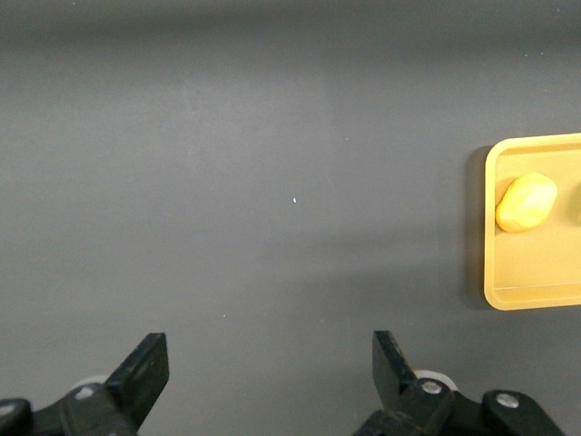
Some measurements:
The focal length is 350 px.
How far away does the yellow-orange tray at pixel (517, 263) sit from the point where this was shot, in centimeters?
56 cm, roughly.
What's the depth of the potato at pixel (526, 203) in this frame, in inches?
I'd say 19 in.
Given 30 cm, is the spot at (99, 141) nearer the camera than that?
No.
